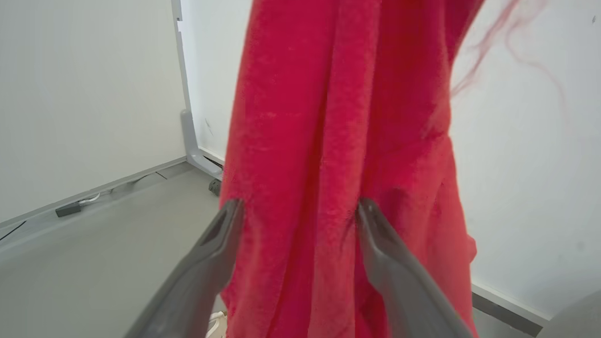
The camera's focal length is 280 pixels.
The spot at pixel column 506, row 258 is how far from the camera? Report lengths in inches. 21.0 inches
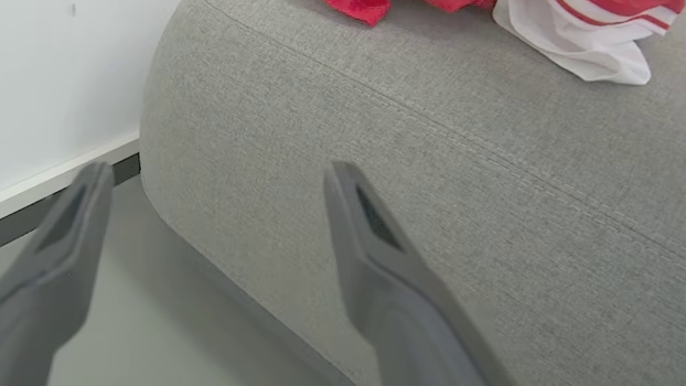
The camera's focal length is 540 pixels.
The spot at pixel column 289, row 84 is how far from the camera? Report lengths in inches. 14.7 inches
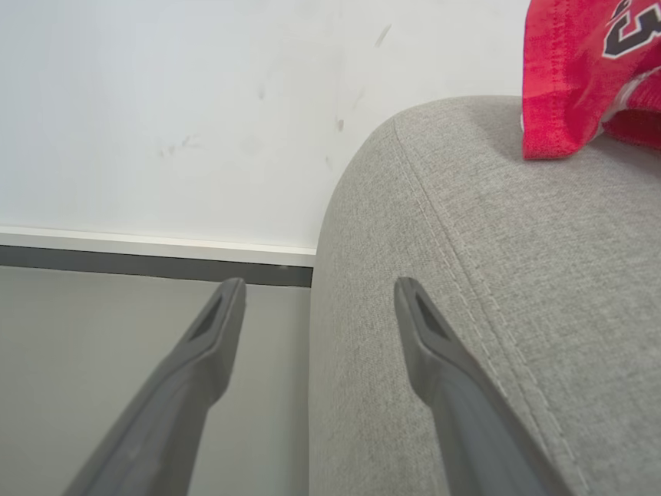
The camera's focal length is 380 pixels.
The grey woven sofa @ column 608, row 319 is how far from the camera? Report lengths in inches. 3.9 inches
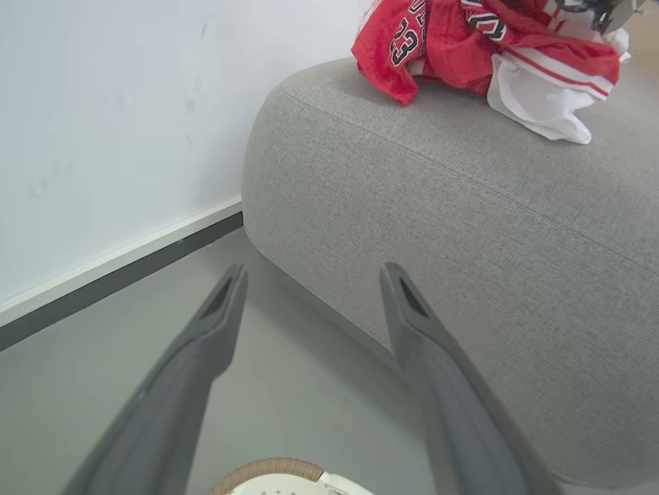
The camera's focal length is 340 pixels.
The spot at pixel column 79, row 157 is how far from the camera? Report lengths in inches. 14.7 inches
